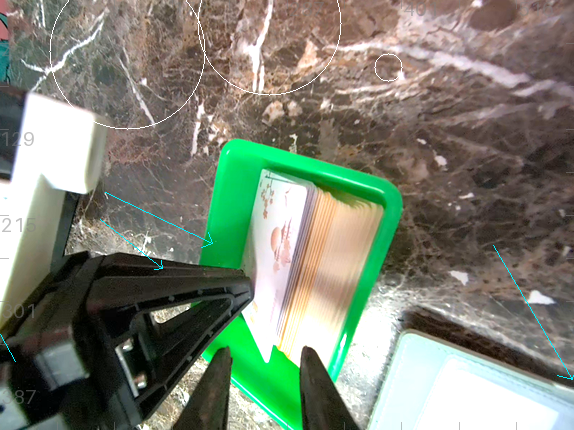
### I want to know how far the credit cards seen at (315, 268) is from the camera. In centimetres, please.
12.0 centimetres

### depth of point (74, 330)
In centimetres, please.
7.5 centimetres

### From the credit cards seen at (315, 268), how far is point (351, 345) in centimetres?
6.7 centimetres

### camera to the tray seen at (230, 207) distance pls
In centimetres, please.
14.7 centimetres

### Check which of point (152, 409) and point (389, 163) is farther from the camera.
Point (389, 163)

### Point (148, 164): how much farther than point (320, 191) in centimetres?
10.7 centimetres

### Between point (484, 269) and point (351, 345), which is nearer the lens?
Point (484, 269)

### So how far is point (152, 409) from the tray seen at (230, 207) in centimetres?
10.4 centimetres

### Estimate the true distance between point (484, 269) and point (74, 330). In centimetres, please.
17.6 centimetres

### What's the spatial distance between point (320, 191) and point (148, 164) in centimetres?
18.8 centimetres

